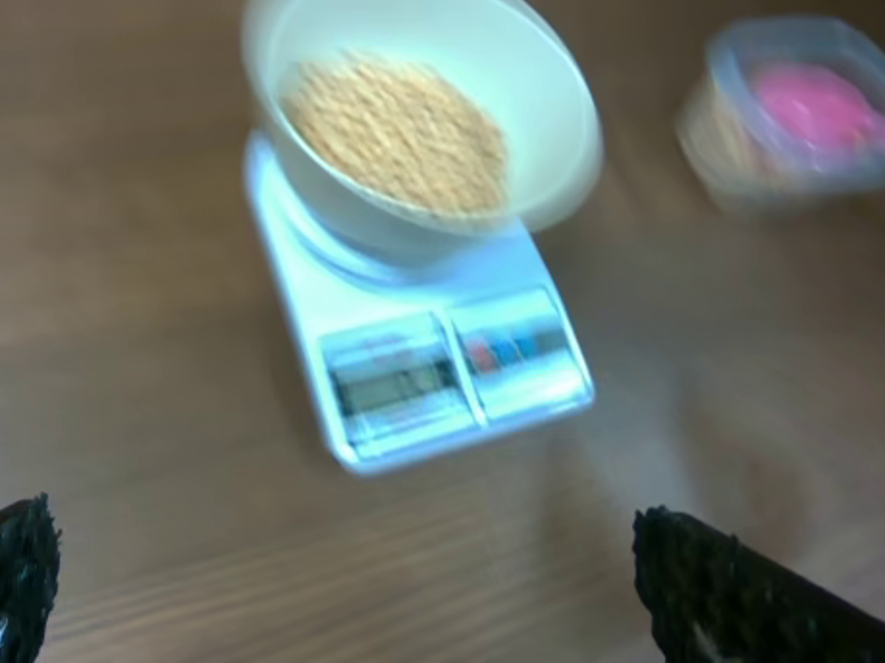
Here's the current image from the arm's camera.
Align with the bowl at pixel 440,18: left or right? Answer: Right.
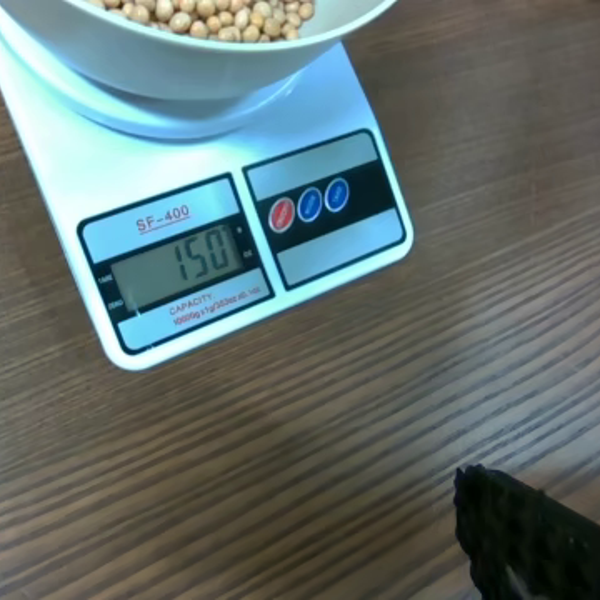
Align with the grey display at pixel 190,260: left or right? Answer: Left.
